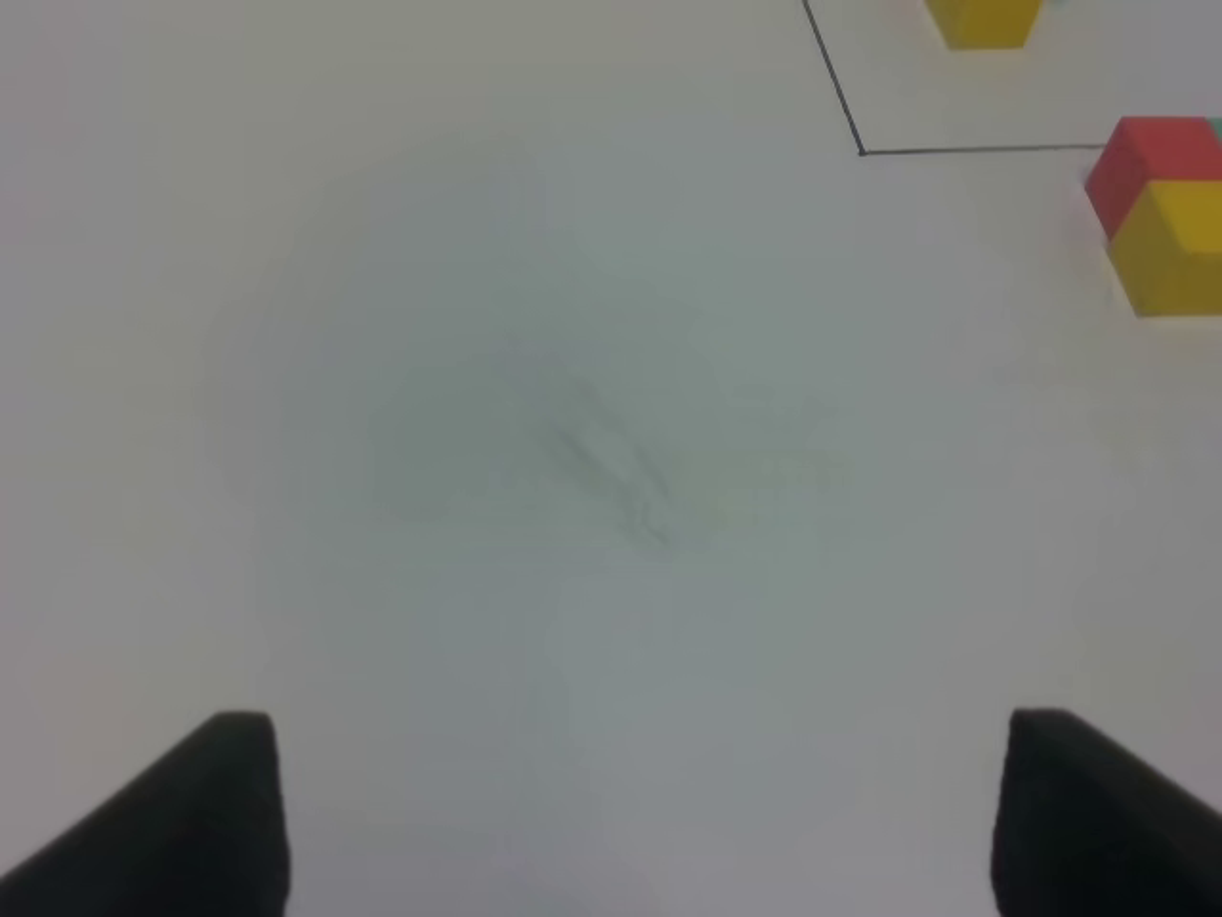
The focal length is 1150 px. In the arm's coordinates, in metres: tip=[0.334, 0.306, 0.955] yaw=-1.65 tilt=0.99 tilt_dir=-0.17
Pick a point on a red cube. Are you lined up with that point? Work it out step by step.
Red cube: pixel (1156, 157)
Spot straight below the gripper: below the picture
Gap right in the picture ≈ 0.220 m
Gap up in the picture ≈ 0.290 m
Picture right, in the arm's axes = (cos(yaw), sin(yaw)) = (cos(-1.65), sin(-1.65)) = (-0.079, -0.997)
Picture up, in the arm's axes = (-sin(yaw), cos(yaw)) = (0.997, -0.079)
Move = gap right * picture right + gap up * picture up = 0.220 * (-0.079, -0.997) + 0.290 * (0.997, -0.079) = (0.272, -0.242) m
Target = tip + move = (0.334, 0.306) + (0.272, -0.242) = (0.606, 0.064) m
Length of the move = sqrt(0.272^2 + (-0.242)^2) = 0.364 m
Lined up (within 0.02 m)? 0.364 >= 0.02, so no
